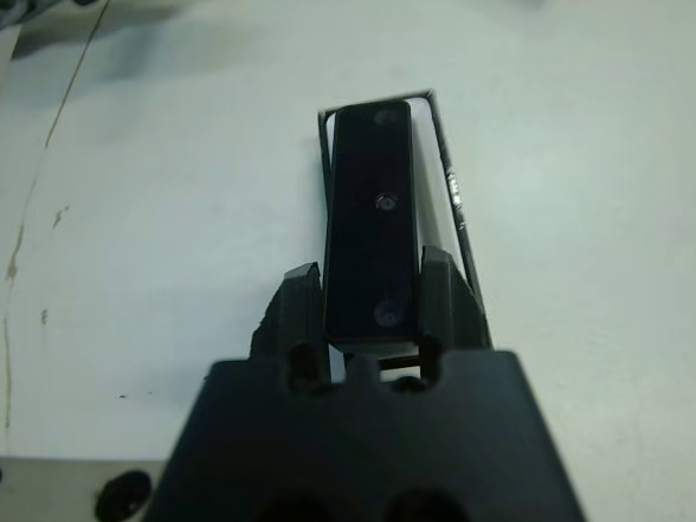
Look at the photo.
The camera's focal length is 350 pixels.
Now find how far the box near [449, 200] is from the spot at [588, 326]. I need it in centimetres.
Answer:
7 centimeters
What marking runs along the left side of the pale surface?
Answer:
A thin, brownish, crack-like line
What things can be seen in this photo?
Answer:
A dark gripper, a glossy black bar-shaped device, an open box with a white interior, and a pale work surface.
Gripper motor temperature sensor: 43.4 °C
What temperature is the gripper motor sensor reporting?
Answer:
43.4 °C
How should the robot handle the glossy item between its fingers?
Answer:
Grip it gently by its sides and avoid scratching its shiny face.
